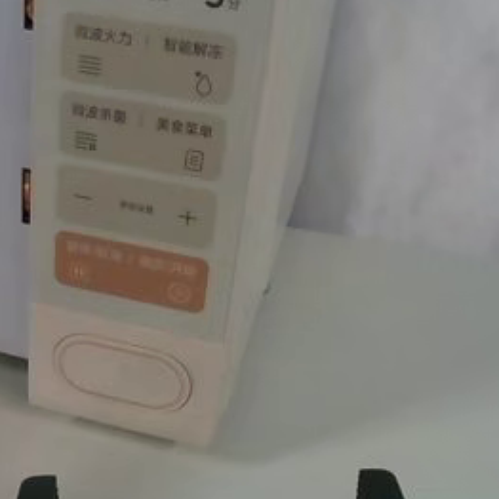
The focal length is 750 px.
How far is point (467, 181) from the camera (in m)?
0.58
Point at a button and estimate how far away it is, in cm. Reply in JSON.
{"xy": [103, 366], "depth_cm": 29.8}
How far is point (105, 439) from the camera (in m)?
0.32
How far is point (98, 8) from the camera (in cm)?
23.9
